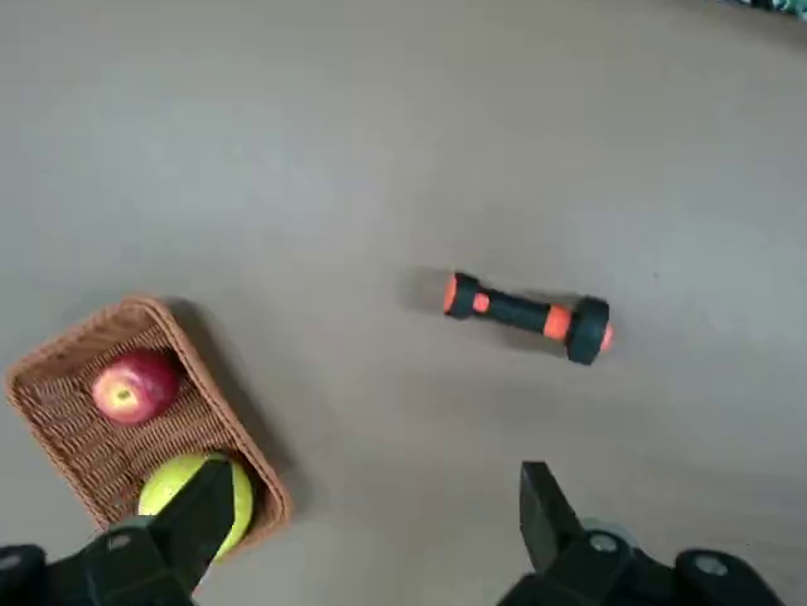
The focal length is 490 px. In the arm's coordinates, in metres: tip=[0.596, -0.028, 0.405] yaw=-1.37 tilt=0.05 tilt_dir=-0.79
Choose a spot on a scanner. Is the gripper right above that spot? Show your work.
Scanner: pixel (520, 313)
Going straight down, the gripper lands at: (389, 319)
Gap right in the picture ≈ 0.135 m
Gap up in the picture ≈ 0.011 m
Picture right, in the arm's axes = (cos(yaw), sin(yaw)) = (cos(-1.37), sin(-1.37)) = (0.199, -0.980)
Picture up, in the arm's axes = (-sin(yaw), cos(yaw)) = (0.980, 0.199)
Move = gap right × picture right + gap up × picture up = 0.135 × (0.199, -0.980) + 0.011 × (0.980, 0.199) = (0.038, -0.130) m
New position = tip + move = (0.596, -0.028) + (0.038, -0.130) = (0.634, -0.158) m
Distance to move = √(0.038² + (-0.130)²) = 0.135 m
Lined up (within 0.02 m)? 0.135 ≥ 0.02, so no
